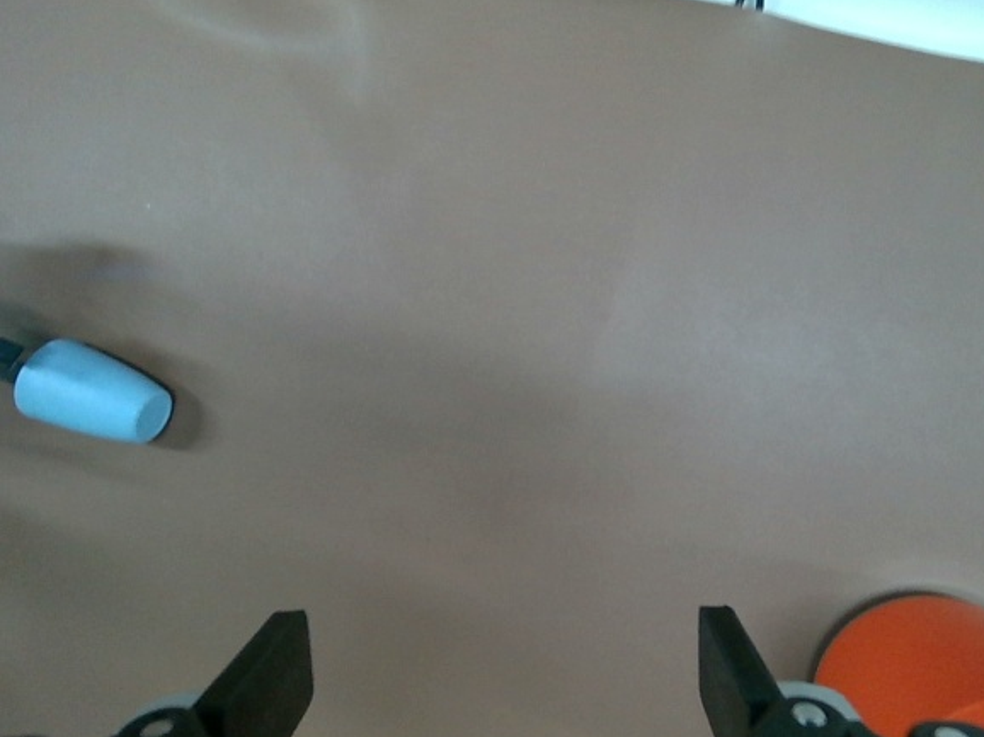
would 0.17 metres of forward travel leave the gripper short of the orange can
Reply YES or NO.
YES

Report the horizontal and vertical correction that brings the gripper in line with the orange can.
right by 0.262 metres and down by 0.165 metres

